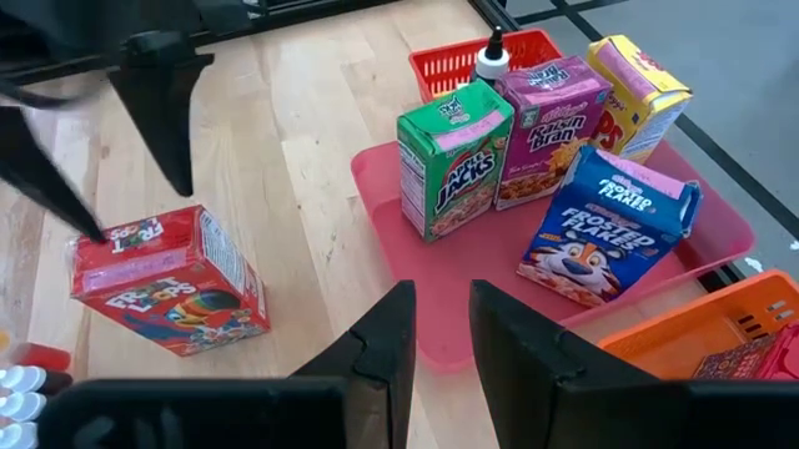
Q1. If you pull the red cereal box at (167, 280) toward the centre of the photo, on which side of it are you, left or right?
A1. Right

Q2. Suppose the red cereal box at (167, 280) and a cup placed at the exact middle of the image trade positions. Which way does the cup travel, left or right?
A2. Left

